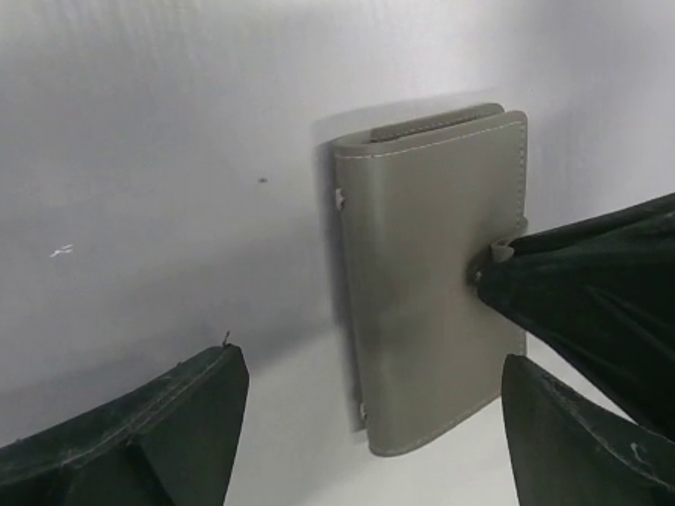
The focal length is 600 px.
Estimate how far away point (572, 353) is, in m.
0.18
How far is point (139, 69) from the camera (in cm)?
13.5
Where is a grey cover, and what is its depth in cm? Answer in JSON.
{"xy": [432, 187], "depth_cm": 17.9}
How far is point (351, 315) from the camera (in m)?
0.19
